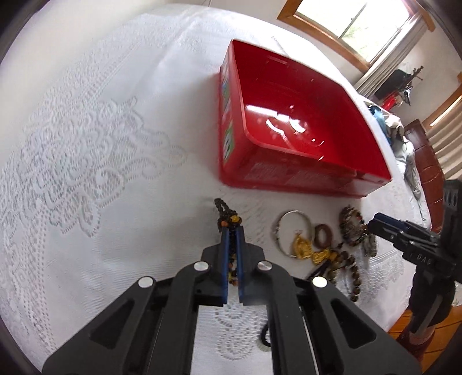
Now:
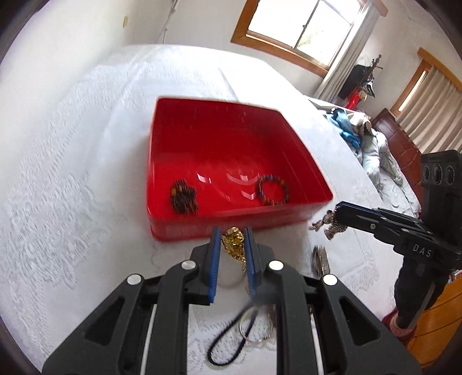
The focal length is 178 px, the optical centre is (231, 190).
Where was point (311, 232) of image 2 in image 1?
[364, 206]
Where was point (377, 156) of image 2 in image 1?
[404, 163]
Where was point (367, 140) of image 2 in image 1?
[398, 144]
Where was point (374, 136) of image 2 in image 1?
[404, 143]
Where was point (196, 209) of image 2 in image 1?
hidden
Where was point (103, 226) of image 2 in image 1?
[152, 157]
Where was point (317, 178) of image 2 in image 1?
[376, 158]
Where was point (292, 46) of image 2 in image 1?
[337, 36]
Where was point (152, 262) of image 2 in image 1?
[214, 207]
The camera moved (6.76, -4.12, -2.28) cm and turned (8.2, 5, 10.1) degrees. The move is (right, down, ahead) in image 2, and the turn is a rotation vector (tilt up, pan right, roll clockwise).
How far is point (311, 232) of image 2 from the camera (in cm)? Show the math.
Same point in image 1: (364, 206)
Lens distortion: too large to triangulate
Depth by eye ≈ 27.3 cm
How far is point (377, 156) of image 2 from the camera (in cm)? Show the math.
Same point in image 1: (404, 163)
Lens distortion: too large to triangulate
Depth by eye ≈ 115.2 cm
